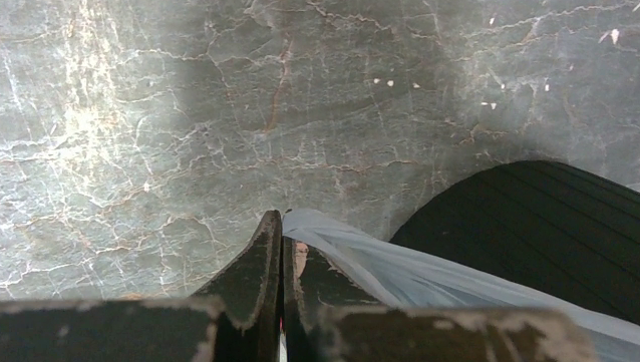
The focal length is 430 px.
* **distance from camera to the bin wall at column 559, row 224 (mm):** 202
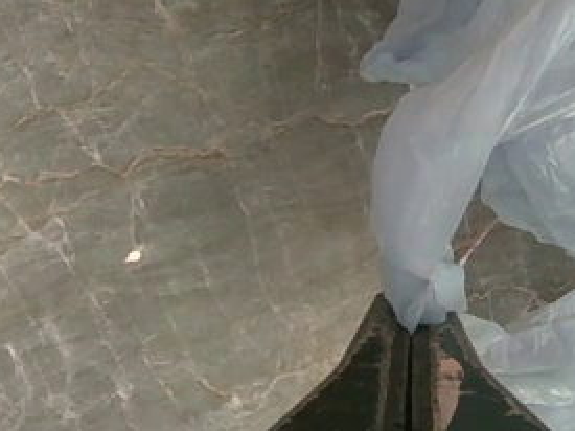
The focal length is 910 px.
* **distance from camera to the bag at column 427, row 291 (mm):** 128
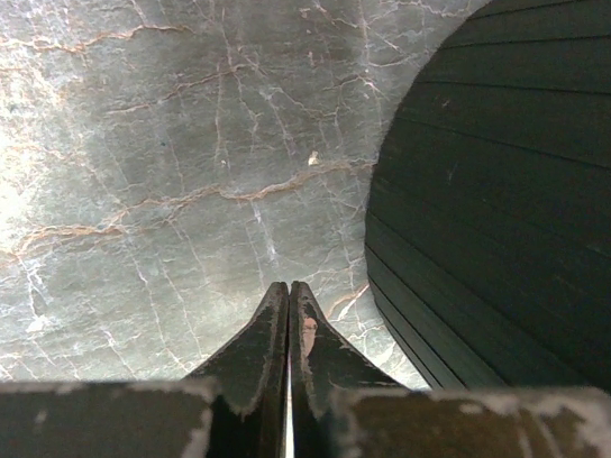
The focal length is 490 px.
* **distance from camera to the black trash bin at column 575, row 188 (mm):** 107
